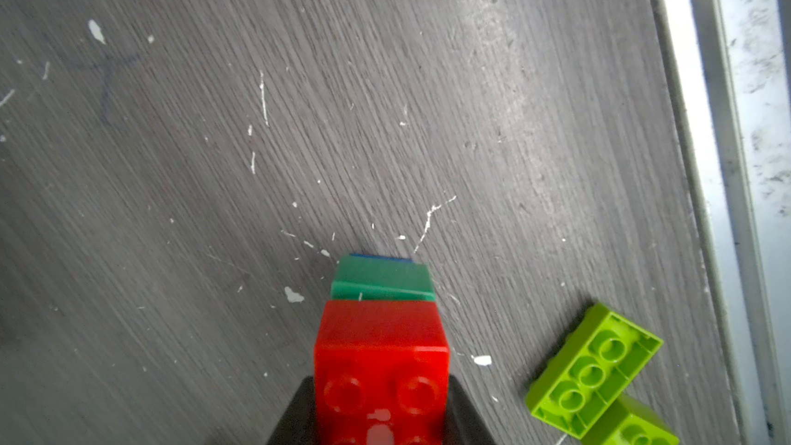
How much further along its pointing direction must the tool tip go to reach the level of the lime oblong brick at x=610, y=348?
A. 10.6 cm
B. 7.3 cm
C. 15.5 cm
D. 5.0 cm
D
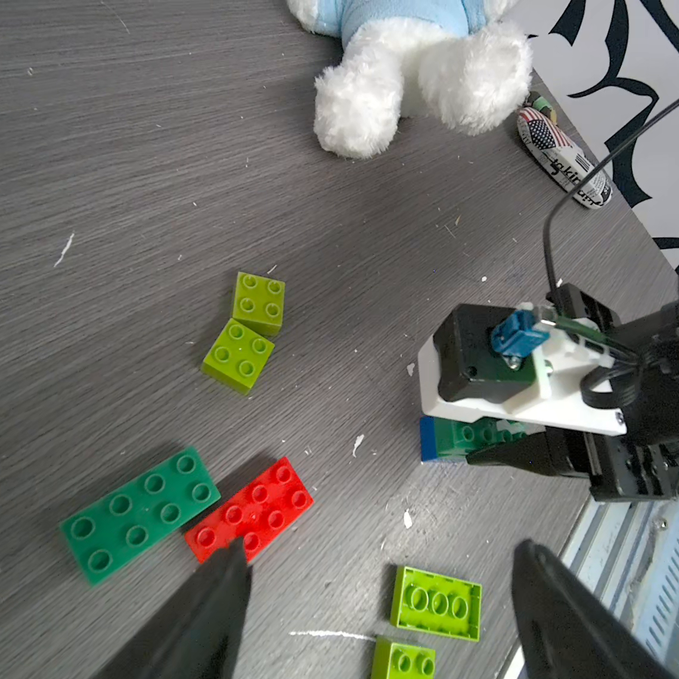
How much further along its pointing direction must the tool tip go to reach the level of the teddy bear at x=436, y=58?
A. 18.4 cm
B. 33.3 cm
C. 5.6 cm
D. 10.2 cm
B
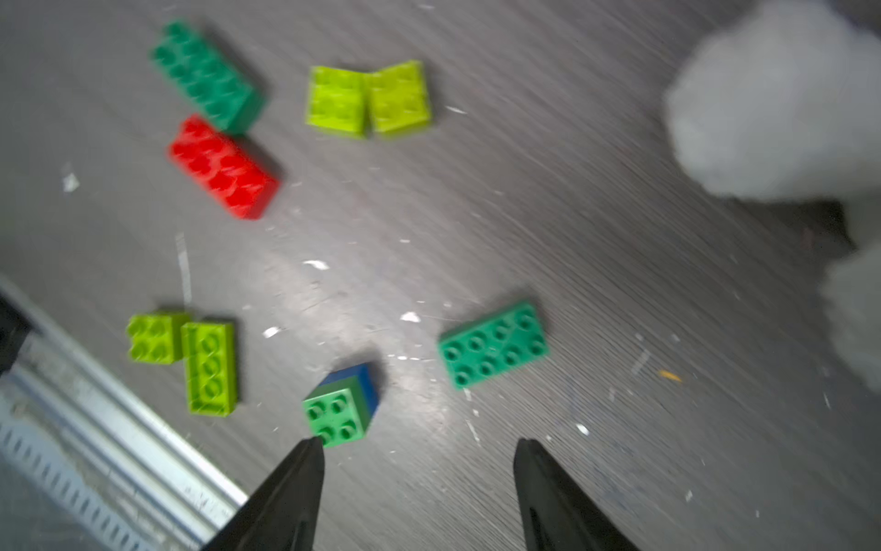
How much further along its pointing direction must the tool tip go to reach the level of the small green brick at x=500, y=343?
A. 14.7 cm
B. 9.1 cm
B
